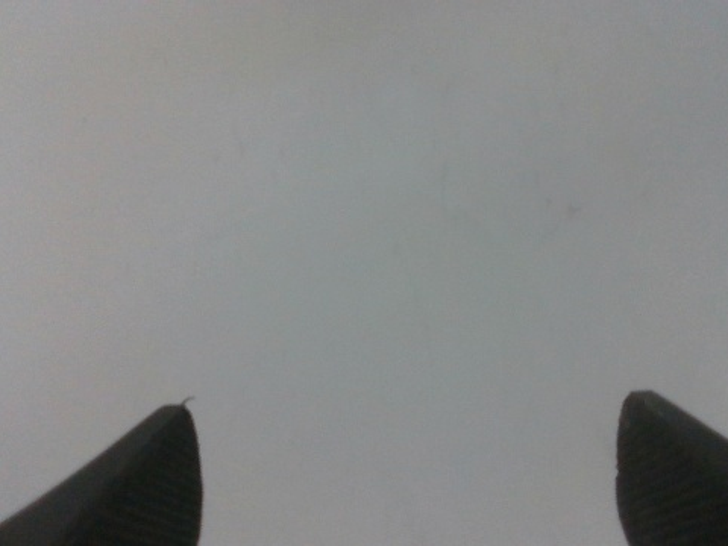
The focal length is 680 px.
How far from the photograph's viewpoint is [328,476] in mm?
309

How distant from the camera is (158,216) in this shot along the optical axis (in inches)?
13.87

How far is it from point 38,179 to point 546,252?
26.4cm

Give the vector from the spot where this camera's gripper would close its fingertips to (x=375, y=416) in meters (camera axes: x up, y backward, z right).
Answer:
(-0.036, -0.191, -0.004)

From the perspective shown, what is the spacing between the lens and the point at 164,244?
13.71 inches

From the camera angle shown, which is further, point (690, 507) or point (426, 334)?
point (426, 334)

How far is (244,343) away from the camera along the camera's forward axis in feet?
1.082

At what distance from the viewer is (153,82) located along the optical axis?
1.209 feet

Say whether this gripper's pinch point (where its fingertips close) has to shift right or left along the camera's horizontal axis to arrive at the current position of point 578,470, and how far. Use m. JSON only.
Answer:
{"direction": "right", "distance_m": 0.081}

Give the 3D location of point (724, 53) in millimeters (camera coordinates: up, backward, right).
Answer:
(100, -309, 165)

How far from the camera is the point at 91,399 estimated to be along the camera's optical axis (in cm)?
34.0

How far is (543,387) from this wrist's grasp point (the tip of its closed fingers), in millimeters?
192

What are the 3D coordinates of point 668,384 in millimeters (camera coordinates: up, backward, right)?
(-47, -285, 128)

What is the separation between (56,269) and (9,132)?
84mm

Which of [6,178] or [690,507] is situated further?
[6,178]

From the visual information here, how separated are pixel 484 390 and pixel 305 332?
0.287ft

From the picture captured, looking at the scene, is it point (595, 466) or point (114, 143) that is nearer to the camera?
point (595, 466)

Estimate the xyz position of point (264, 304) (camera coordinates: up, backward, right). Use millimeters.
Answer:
(-15, -332, -48)

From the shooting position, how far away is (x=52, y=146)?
0.373 metres

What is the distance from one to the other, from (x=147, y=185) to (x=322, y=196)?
92mm

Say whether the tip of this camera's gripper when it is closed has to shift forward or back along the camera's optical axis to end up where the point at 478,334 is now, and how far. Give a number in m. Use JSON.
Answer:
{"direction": "forward", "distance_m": 0.189}

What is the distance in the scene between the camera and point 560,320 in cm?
30.1

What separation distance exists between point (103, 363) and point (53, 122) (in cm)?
13.4

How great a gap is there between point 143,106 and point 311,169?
0.327 ft

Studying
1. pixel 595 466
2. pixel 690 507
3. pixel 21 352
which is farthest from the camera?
pixel 21 352

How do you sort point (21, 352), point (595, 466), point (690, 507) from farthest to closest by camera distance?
point (21, 352)
point (595, 466)
point (690, 507)

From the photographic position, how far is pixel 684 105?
308mm
